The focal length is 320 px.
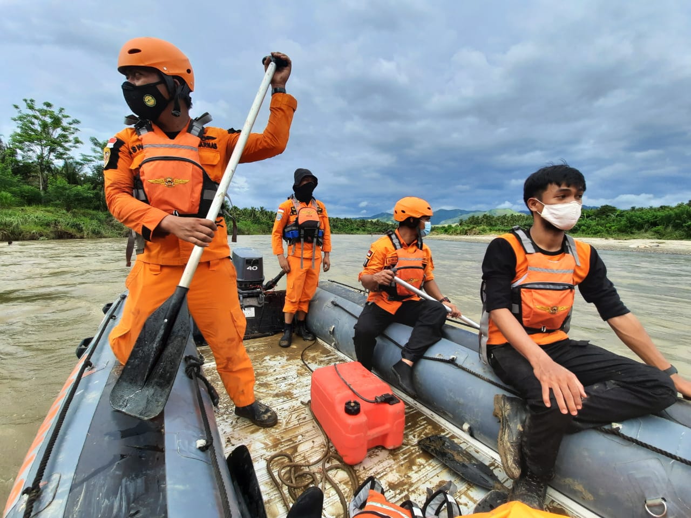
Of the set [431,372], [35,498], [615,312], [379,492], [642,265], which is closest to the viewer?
[35,498]

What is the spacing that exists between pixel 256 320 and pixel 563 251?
123 inches

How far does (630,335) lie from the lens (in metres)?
1.67

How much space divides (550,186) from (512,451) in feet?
4.40

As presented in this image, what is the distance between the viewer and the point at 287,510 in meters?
1.56

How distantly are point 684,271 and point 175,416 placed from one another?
17783mm

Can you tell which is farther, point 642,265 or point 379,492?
point 642,265

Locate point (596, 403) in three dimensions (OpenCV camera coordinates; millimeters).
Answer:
(1111, 641, 1422)

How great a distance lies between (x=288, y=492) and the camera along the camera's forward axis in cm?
166

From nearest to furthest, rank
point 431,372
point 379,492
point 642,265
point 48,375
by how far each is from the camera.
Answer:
1. point 379,492
2. point 431,372
3. point 48,375
4. point 642,265

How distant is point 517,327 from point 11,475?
10.8 ft

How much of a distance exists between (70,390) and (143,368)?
359mm

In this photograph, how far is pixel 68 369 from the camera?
3.76m

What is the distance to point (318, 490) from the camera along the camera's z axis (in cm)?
104

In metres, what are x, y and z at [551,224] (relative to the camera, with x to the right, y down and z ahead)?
(1.10, -0.19, 1.71)

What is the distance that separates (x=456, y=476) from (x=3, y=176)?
35.2 metres

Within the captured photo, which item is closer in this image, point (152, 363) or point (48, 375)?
point (152, 363)

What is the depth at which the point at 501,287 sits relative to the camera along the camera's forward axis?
1688mm

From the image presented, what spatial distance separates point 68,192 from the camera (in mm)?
25625

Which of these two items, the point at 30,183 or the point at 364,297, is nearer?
the point at 364,297

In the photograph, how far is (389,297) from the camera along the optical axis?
276 centimetres

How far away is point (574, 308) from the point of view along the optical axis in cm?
706

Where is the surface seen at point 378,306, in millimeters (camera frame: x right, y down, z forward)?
(284, 415, 2793)
